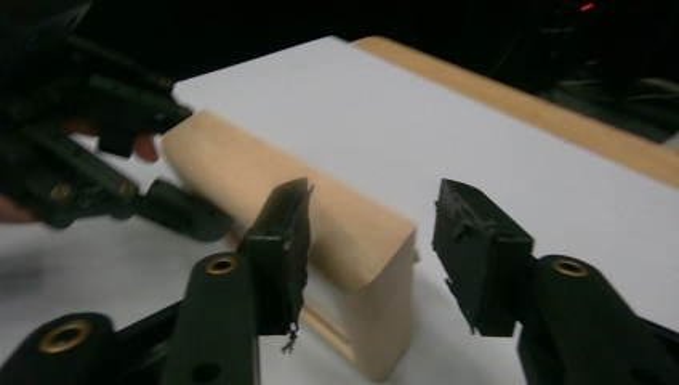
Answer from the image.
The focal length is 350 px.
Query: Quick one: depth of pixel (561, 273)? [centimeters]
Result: 6.6 cm
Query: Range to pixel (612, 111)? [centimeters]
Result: 146.8 cm
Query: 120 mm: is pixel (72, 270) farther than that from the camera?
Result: Yes
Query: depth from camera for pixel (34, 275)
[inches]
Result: 9.8 in
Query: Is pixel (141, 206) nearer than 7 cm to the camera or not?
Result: No
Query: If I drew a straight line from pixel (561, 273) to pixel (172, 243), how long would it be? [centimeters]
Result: 26.5 cm
